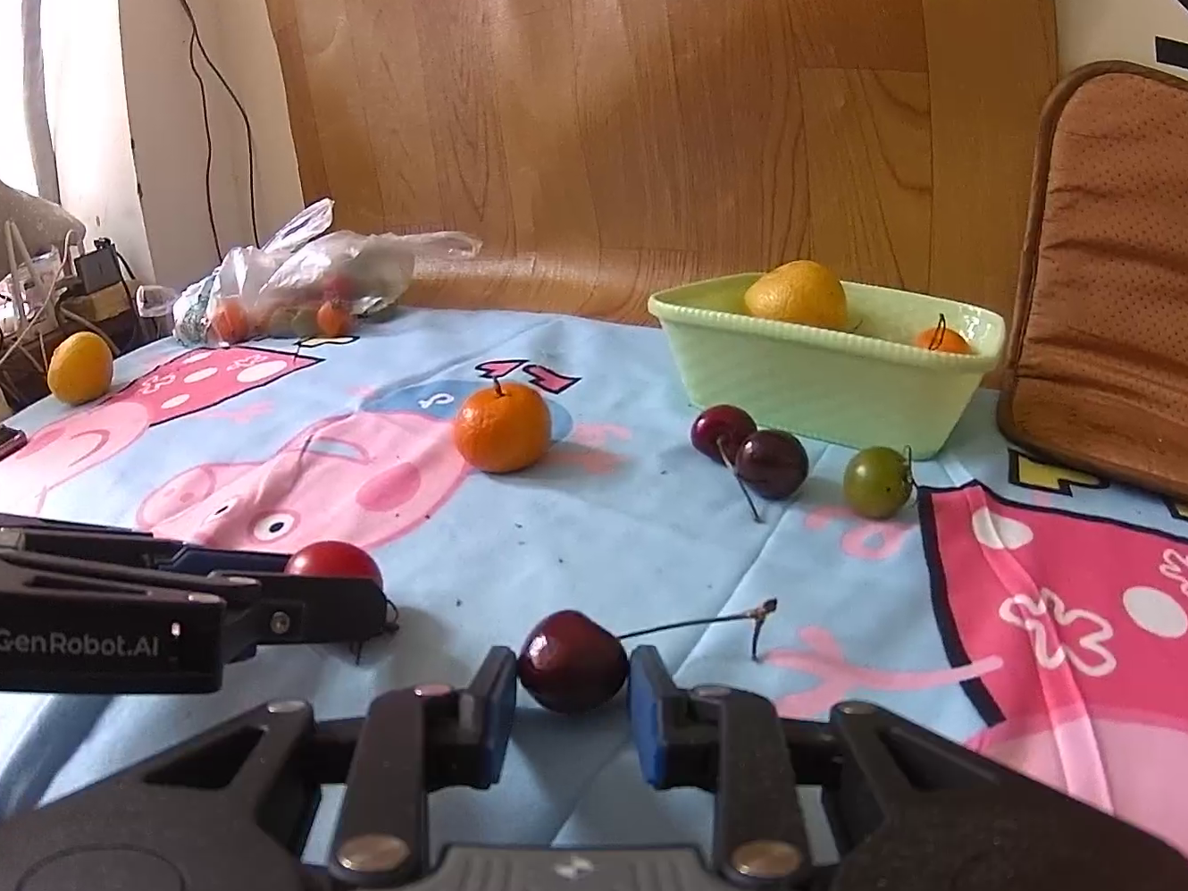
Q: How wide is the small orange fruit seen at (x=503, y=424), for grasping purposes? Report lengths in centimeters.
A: About 4.0 centimeters.
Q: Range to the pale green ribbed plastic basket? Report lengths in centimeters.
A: It's about 26.0 centimeters away.
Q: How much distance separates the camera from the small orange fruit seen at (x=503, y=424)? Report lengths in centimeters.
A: 26.9 centimeters.
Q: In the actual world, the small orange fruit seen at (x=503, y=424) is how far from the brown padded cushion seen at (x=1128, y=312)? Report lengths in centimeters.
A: I get 39.1 centimeters.
